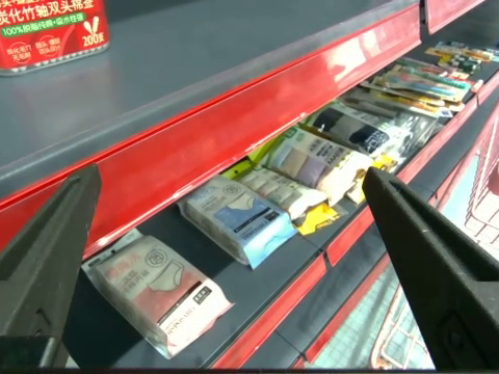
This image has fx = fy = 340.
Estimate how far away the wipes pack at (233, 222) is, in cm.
66.4
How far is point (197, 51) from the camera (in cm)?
23.3
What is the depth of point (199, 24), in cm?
28.1
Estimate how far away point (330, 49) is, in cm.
25.6
